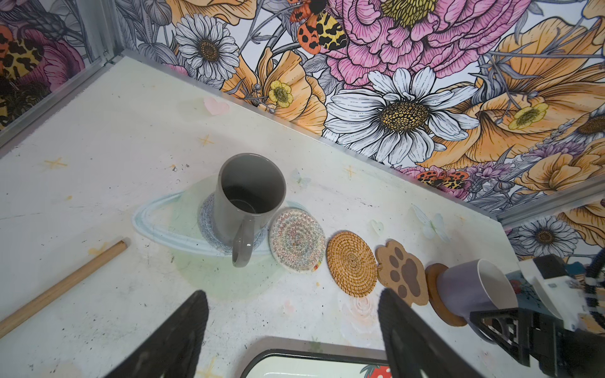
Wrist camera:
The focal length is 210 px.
Projected onto the approach axis, the distance from the fingertips to the lavender handled mug at (473, 285) comes to 7.4 in.
The picture puts the grey-blue coaster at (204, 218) at a depth of 12.6 in.
Along the gripper's pointing direction, the wooden stick lies ahead of the fingertips by 3.9 in.
The separation between the fingertips and the grey cup at (250, 185) measures 9.1 in.
The lateral shift required before the jaws line up with the grey-blue coaster is 5.2 in to the left.
